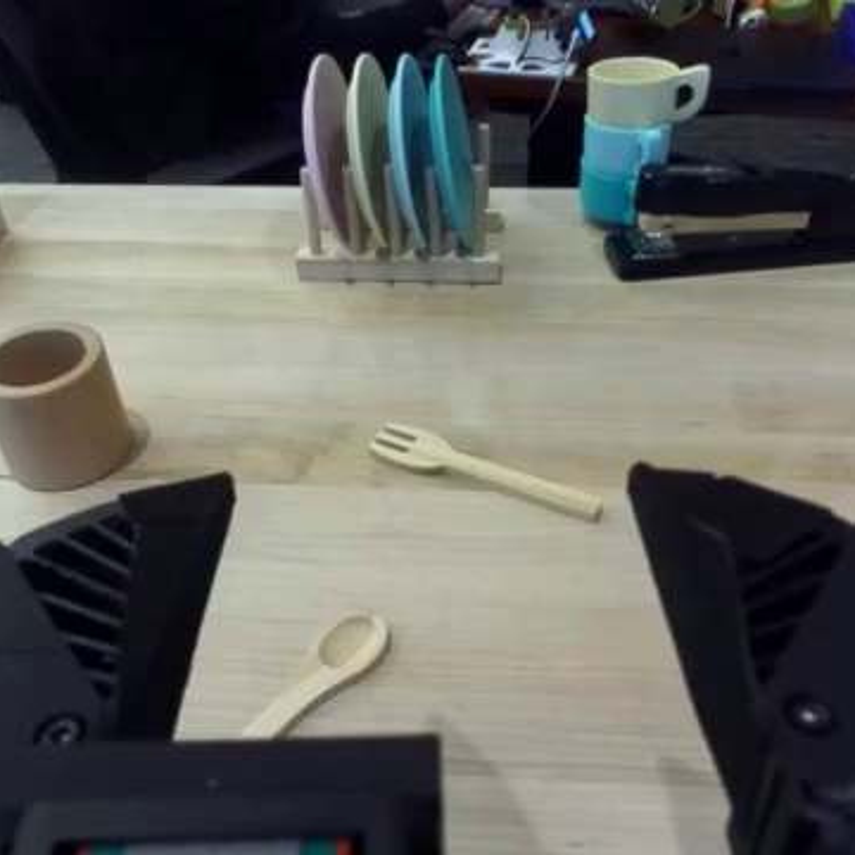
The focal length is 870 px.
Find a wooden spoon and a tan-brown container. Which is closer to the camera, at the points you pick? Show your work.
Wooden spoon: at (347, 654), depth ≈ 33.4 cm
Tan-brown container: at (72, 404), depth ≈ 38.2 cm
Depths: 33.4 < 38.2
Closer: wooden spoon
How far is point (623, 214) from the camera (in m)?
0.573
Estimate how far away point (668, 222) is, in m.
0.519
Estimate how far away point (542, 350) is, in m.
0.484
